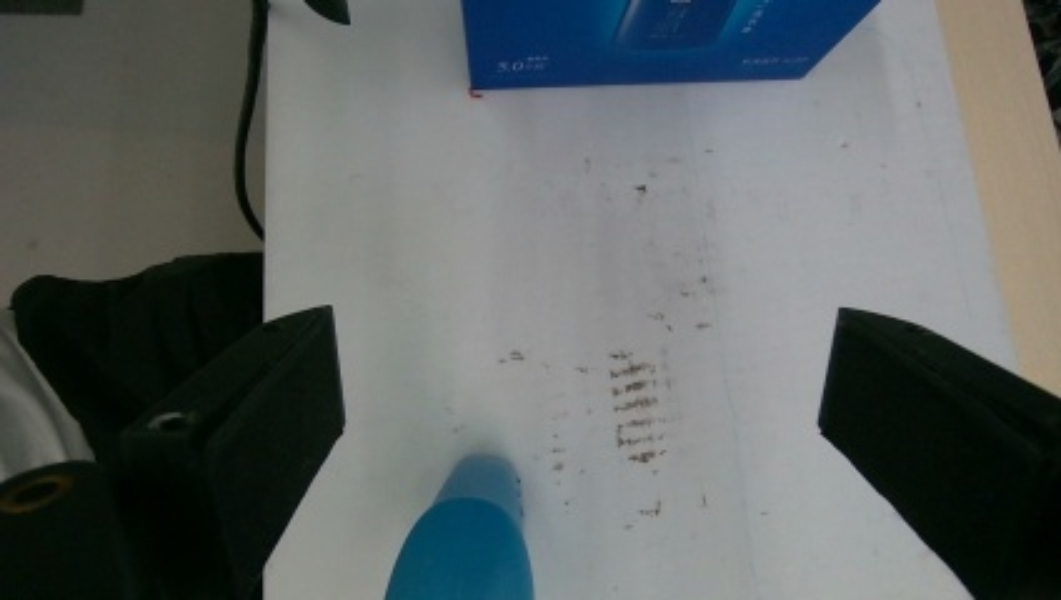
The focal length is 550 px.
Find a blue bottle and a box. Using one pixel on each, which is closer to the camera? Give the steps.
Blue bottle: pixel (461, 558), depth ≈ 18.3 cm
Box: pixel (544, 43), depth ≈ 33.6 cm
Compare the depths: 18.3 < 33.6
Closer to the camera: blue bottle
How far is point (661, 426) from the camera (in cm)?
35.2
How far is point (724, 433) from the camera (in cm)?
35.3
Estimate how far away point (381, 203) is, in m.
0.370
